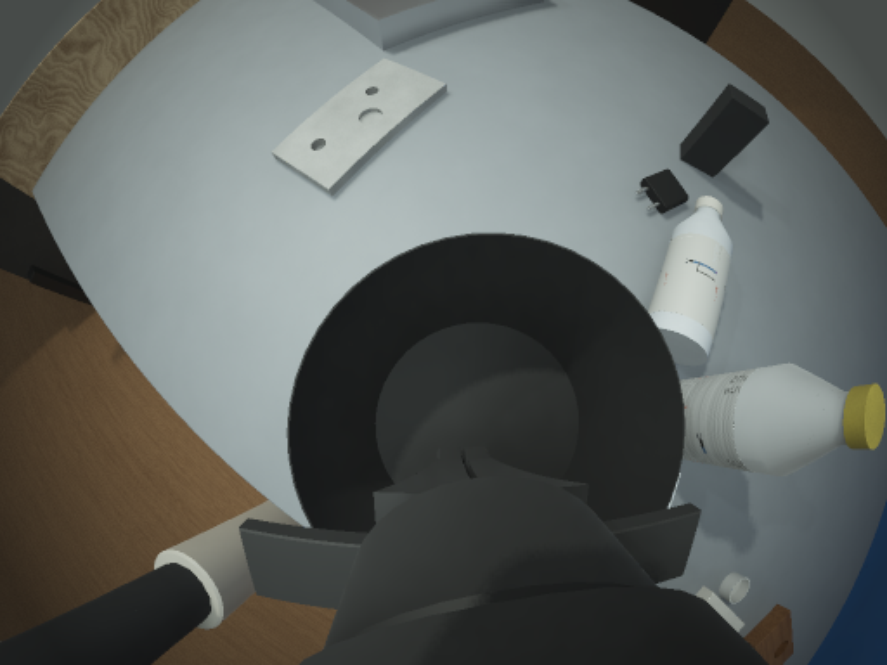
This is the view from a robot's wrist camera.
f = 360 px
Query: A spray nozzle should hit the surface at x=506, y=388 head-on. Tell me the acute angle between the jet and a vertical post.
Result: 0 deg
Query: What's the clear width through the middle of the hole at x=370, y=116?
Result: 1 in
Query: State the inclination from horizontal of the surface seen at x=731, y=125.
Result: 90 deg
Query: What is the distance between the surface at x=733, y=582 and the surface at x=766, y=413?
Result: 10 in
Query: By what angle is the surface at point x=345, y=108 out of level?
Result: 0 deg
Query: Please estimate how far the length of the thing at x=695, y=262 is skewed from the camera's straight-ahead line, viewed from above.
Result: 32 deg
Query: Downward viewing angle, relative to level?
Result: 79 deg
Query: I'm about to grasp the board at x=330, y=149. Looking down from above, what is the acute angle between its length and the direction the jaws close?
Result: 52 deg
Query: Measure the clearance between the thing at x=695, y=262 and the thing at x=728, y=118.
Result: 3 in
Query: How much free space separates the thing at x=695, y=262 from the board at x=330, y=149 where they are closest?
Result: 11 in
